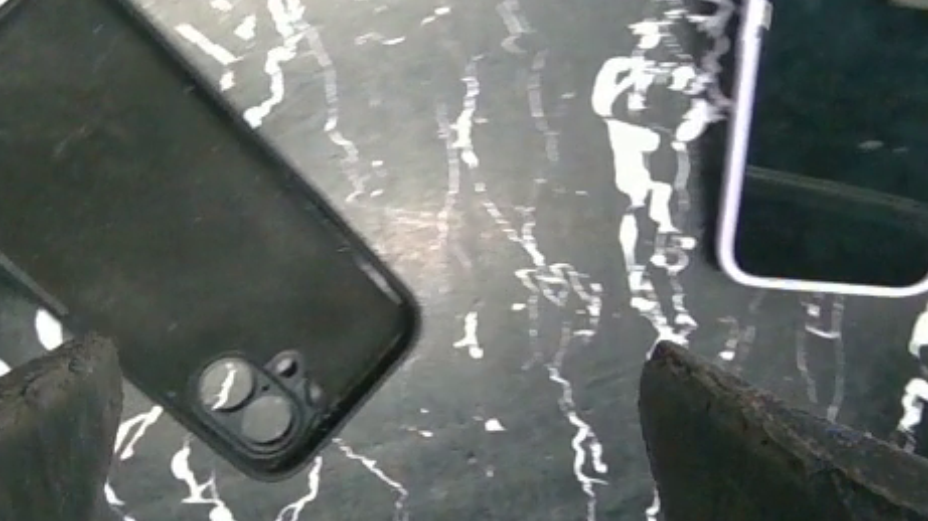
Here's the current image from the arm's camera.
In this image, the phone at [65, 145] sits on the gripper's left.
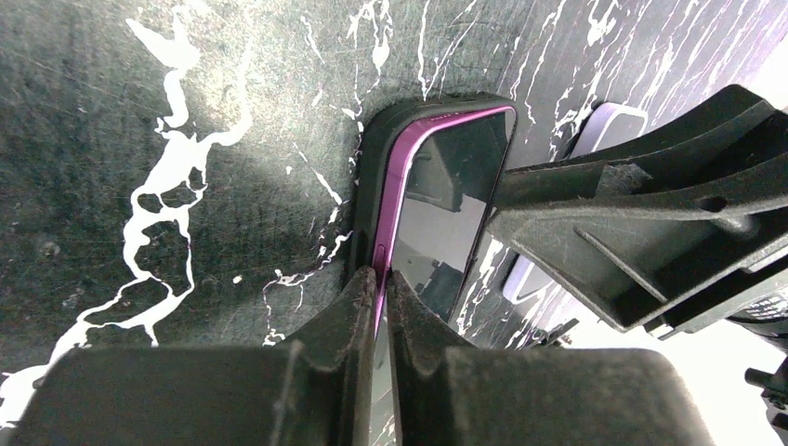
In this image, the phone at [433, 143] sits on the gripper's right.
